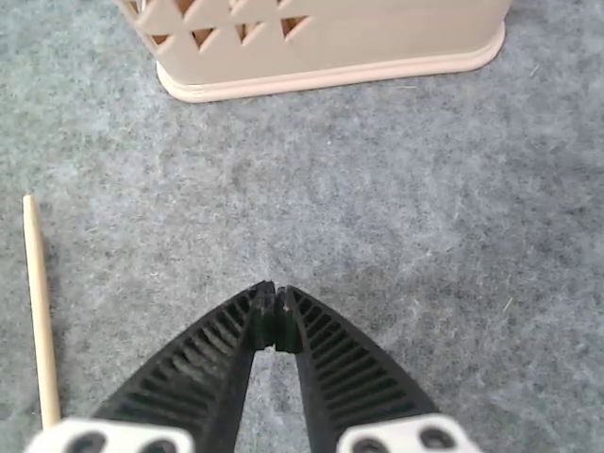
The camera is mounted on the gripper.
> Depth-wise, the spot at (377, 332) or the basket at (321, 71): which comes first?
the spot at (377, 332)
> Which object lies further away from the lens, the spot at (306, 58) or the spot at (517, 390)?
the spot at (306, 58)
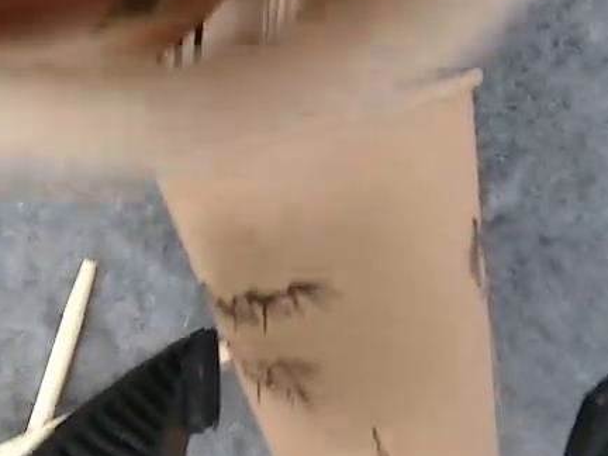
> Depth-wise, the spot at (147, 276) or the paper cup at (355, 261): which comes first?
the paper cup at (355, 261)
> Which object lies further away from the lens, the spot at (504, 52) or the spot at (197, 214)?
the spot at (504, 52)
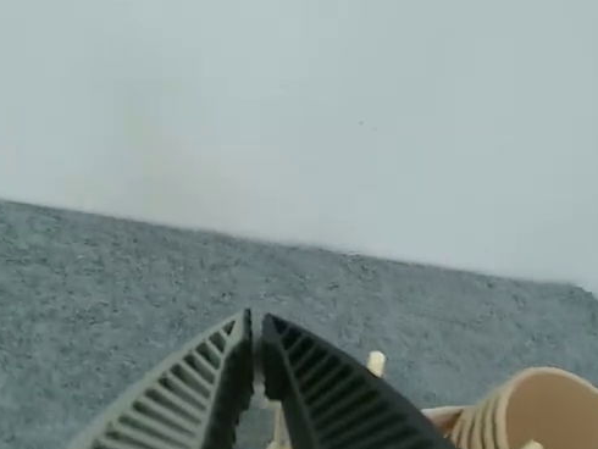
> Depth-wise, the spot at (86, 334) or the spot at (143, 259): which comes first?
the spot at (86, 334)
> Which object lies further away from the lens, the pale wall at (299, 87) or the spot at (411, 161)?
the spot at (411, 161)
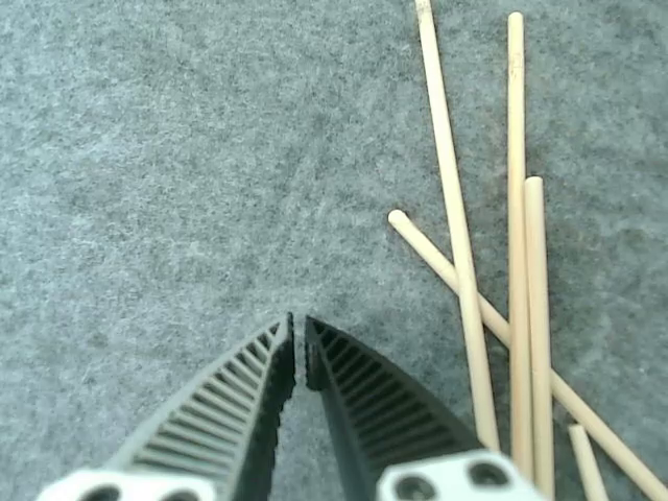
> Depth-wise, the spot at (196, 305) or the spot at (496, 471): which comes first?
the spot at (496, 471)
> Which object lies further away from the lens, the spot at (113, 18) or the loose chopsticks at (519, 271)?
the spot at (113, 18)
